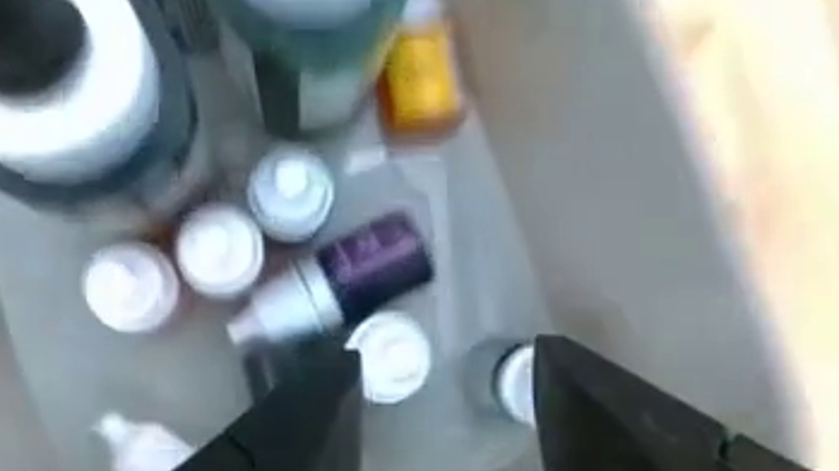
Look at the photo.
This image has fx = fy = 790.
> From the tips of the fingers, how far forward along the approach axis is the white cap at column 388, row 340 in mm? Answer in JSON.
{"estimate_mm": 54}
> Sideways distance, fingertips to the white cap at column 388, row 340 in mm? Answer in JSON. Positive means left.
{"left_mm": 8}
